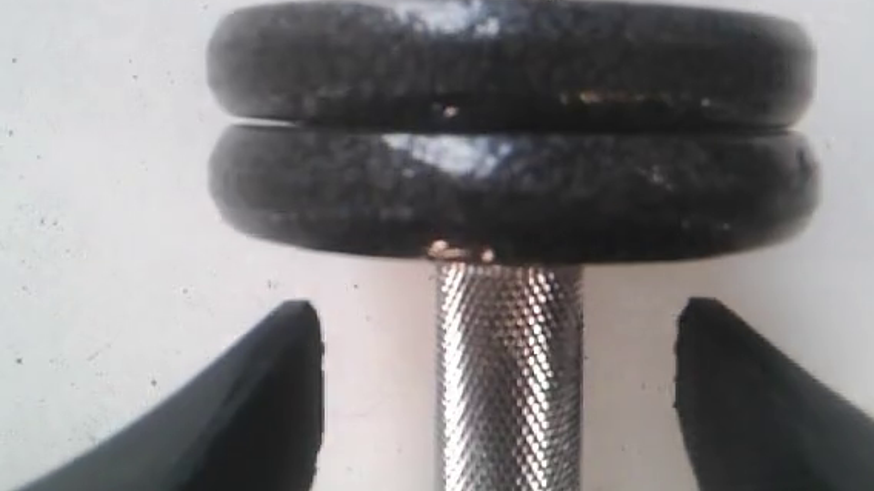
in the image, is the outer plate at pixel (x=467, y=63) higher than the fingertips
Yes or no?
Yes.
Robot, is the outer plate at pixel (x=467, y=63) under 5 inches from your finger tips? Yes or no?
Yes.
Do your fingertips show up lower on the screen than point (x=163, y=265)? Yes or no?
Yes.
